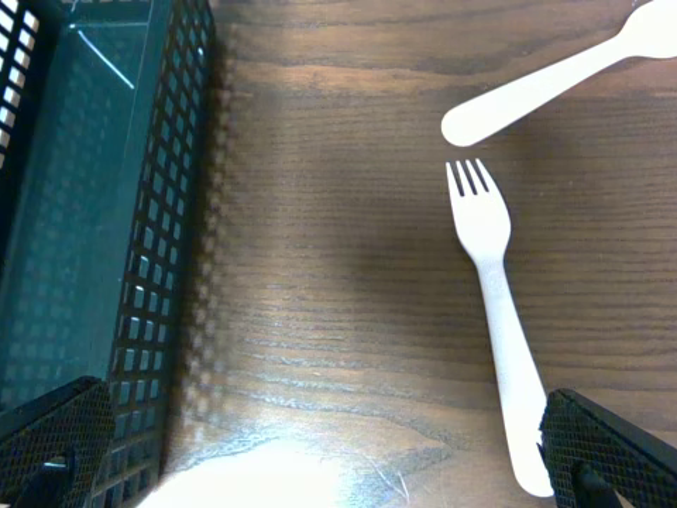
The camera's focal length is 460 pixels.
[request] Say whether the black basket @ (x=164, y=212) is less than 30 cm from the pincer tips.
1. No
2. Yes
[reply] 2
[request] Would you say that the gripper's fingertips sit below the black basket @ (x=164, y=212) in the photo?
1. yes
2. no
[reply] 1
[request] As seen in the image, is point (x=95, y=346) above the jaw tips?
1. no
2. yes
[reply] 2
